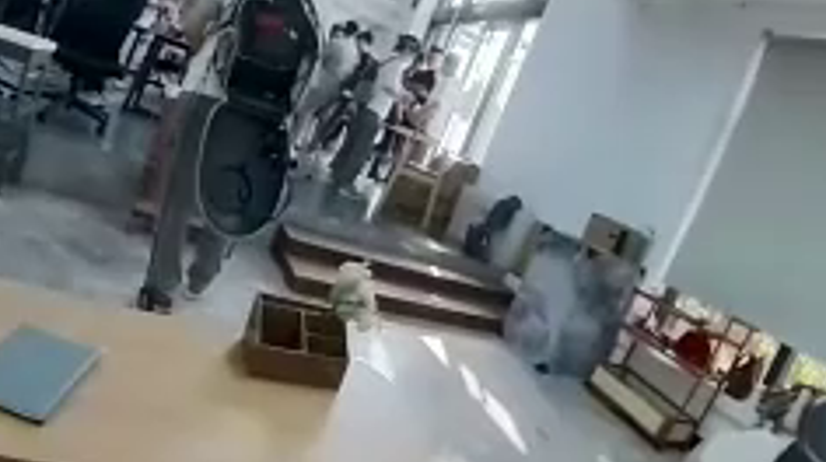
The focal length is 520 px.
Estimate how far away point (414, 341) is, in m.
2.668
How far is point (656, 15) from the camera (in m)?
3.679
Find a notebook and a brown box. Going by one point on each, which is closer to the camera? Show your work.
Notebook: at (33, 369), depth: about 62.5 cm
Brown box: at (299, 344), depth: about 102.5 cm
Compare the depths: 62.5 < 102.5
Answer: notebook
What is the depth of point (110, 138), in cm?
284.7
